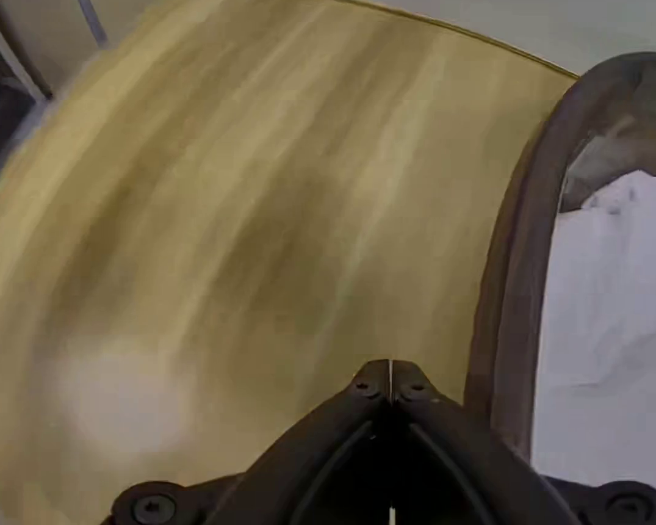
What's the camera's distance to the point at (107, 193)?
1) 27.0 cm
2) 13.8 cm
3) 7.1 cm
1
The point at (162, 163) from the point at (415, 44), distance?
1) 28.0 cm
2) 59.1 cm
1
Find the distance between the point at (512, 44) and the camera.
1) 28.4 cm
2) 13.9 cm
1
